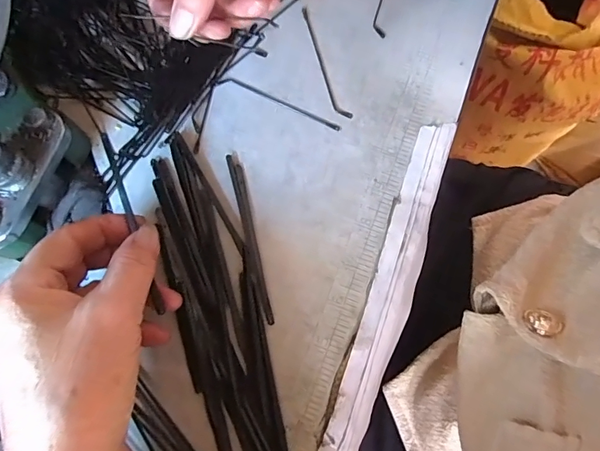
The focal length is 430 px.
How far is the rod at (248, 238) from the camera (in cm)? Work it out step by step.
Edge pixels: (232, 154), (271, 324)
Real span ~ 10.5 cm
Span in the image = sqrt((271 - 232)**2 + (324 - 154)**2) = 174 px
Distance from the camera = focal length * real span / span in the image = 430 * 10.5 / 174 = 25.9 cm
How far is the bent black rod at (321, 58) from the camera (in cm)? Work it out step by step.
Edge pixels: (301, 9), (348, 118)
Real span ~ 8.0 cm
Span in the image = sqrt((348 - 301)**2 + (118 - 9)**2) = 119 px
Distance from the camera = focal length * real span / span in the image = 430 * 8.0 / 119 = 28.9 cm
